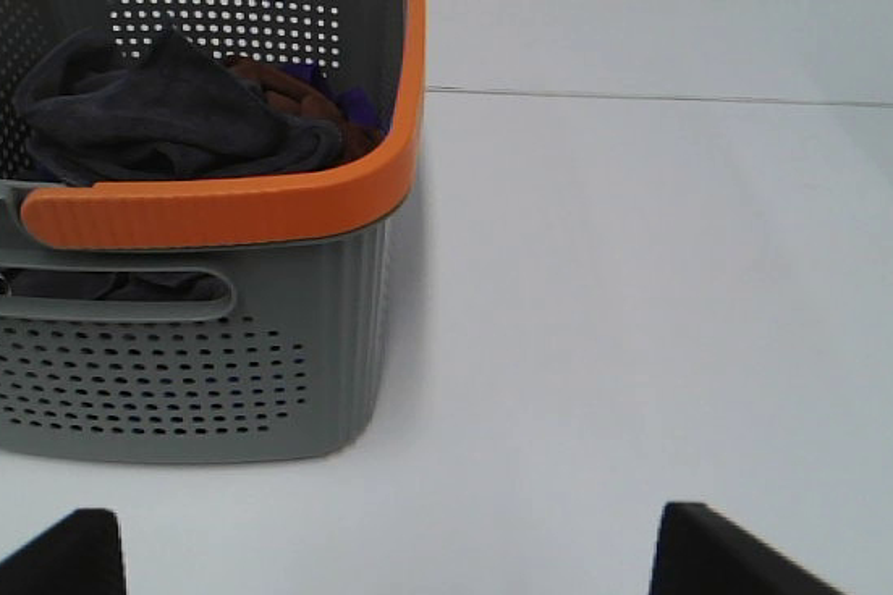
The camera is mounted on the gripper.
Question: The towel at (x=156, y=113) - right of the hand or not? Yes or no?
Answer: No.

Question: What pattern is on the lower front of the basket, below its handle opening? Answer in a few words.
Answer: Rows of small holes

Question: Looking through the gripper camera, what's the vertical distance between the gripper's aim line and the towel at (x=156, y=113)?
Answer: 3.8 centimetres up.

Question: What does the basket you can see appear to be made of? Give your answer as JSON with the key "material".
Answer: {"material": "plastic"}

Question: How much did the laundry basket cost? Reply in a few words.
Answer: Can't tell from the photo.

